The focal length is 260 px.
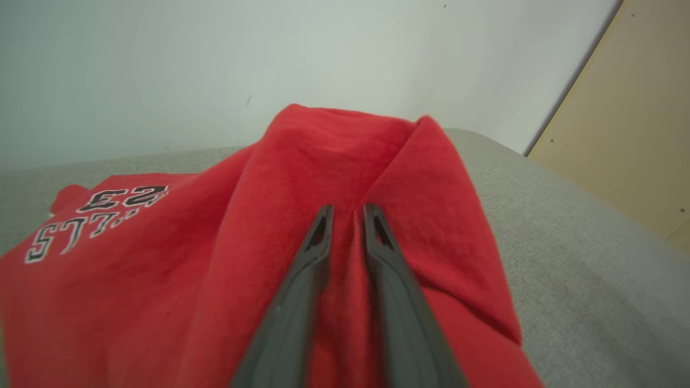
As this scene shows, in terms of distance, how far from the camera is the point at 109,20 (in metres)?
0.27

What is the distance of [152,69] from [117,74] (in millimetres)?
39

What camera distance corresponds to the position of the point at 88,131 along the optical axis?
31.2cm

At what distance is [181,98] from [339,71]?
0.26 m

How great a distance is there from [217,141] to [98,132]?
0.480 feet

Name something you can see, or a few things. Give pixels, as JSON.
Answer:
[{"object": "wooden panel", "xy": [631, 135]}]

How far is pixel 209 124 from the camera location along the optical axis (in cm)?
39.1

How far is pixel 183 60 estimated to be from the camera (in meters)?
0.33

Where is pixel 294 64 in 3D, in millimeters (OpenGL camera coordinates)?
(-79, 228, -412)

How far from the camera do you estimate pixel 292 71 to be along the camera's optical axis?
0.42 m

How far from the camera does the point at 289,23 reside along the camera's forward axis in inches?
14.79

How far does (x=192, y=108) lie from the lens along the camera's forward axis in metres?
0.37

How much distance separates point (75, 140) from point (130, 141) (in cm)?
5.8

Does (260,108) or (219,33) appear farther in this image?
(260,108)

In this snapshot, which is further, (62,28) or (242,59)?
(242,59)

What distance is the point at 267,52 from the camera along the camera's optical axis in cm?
38.1

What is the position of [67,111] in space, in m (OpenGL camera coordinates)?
(-0.329, 0.114, -0.291)

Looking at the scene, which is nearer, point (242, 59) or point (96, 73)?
point (96, 73)
